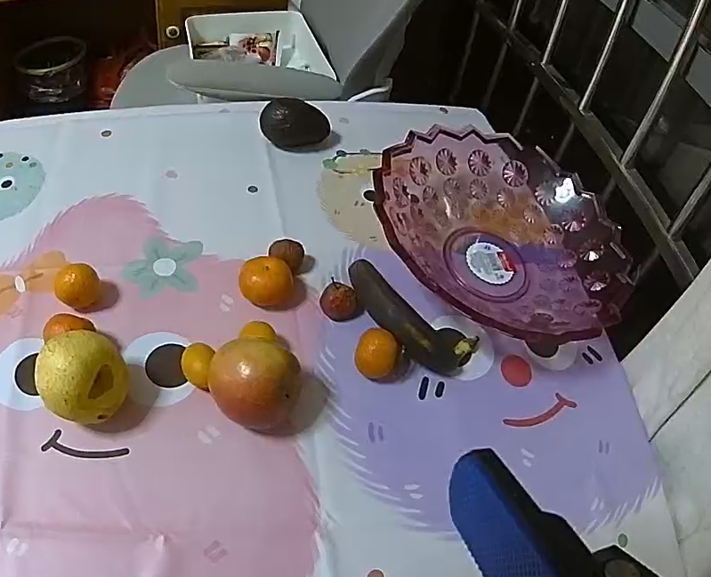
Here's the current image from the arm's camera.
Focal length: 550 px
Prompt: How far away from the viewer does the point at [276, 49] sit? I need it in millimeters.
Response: Looks like 1050 millimeters.

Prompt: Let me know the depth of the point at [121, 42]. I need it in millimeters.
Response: I'd estimate 1515 millimeters.

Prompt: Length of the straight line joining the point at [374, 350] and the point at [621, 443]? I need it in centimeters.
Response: 27 centimeters or so.

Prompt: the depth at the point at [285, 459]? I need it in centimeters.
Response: Close to 40 centimeters.

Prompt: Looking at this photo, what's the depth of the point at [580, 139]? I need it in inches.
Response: 28 inches.

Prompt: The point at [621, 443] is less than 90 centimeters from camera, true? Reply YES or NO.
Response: YES

